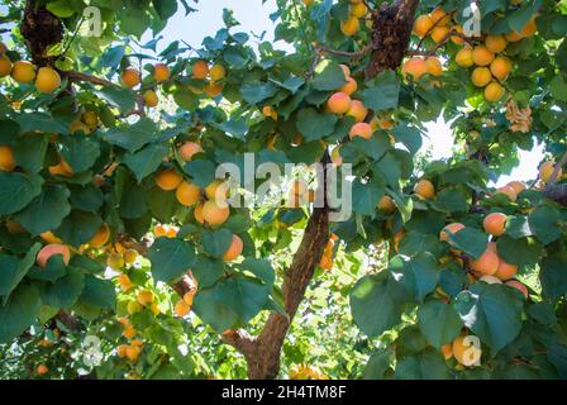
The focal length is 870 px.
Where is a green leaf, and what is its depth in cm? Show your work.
Location: (491, 313)
Opposite edges: (466, 290), (517, 334)
Span in the image = √((517 − 466)² + (334 − 290)²) = 67 px
Real span ≈ 8.5 cm
Distance from the camera = focal length × real span ÷ span in the image = 870 × 8.5 ÷ 67 = 110.4 cm
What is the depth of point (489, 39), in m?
1.517
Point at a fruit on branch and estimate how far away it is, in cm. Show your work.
Location: (52, 252)
Opposite edges: (36, 257), (68, 249)
Span in the image = √((68 − 36)² + (257 − 249)²) = 33 px
Real span ≈ 4.4 cm
Distance from the camera = focal length × real span ÷ span in the image = 870 × 4.4 ÷ 33 = 116.0 cm
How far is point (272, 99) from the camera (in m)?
1.360
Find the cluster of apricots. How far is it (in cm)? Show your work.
Location: (328, 253)
Opposite edges: (324, 270), (333, 233)
Span in the image = √((333 − 324)² + (270 − 233)²) = 38 px
Real span ≈ 8.0 cm
Distance from the camera = focal length × real span ÷ span in the image = 870 × 8.0 ÷ 38 = 183.2 cm
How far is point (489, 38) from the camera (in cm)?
151.8
